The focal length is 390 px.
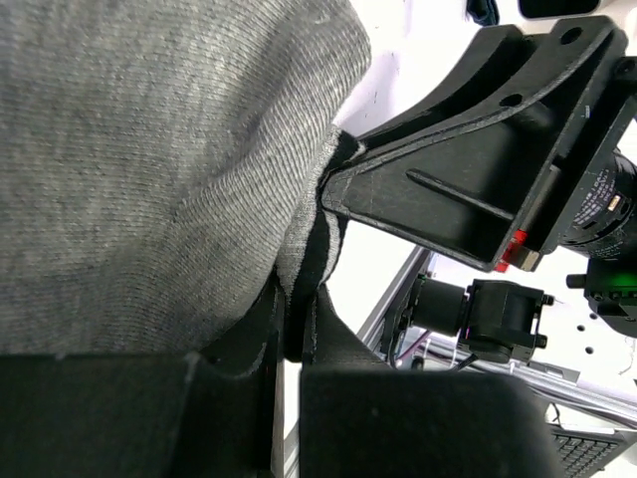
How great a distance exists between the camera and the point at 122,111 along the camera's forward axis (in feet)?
0.273

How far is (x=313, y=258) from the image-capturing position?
5.38 inches

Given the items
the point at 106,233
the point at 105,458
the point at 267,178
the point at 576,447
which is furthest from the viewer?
the point at 576,447

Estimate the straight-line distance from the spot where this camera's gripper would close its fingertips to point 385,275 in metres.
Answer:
0.232

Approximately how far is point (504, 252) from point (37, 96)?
0.155m

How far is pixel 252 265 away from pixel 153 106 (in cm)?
5.0

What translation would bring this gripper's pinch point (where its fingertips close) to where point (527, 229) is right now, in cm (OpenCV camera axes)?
(9.3, -2.3, 1.2)

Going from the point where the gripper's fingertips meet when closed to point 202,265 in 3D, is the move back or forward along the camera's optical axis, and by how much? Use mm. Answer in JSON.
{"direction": "back", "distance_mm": 41}

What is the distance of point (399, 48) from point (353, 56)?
0.503 feet

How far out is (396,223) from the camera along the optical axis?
0.488 ft

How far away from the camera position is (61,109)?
0.070 metres

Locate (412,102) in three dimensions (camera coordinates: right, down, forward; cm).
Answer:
(7.7, -11.2, 31.1)

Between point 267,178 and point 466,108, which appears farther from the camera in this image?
point 466,108

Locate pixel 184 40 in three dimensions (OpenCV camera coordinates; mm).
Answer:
(-31, -47, 90)

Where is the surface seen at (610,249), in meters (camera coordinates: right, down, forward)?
(0.159, 0.004, 0.209)

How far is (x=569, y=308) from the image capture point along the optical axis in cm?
40.8

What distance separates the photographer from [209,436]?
0.046m

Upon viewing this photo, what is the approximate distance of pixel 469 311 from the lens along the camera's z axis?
445 mm

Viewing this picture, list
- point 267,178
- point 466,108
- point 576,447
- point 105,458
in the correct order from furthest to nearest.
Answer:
point 576,447, point 466,108, point 267,178, point 105,458

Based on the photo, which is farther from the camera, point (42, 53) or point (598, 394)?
point (598, 394)

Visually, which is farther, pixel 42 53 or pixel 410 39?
pixel 410 39

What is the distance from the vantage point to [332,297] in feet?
0.786

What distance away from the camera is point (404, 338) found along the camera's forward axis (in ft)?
1.599

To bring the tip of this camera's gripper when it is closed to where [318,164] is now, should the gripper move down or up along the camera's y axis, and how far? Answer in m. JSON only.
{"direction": "up", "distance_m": 0.042}

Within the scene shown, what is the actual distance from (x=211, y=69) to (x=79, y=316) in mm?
68

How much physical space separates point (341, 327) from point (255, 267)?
0.034m

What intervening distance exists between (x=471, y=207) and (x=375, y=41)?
0.360 ft
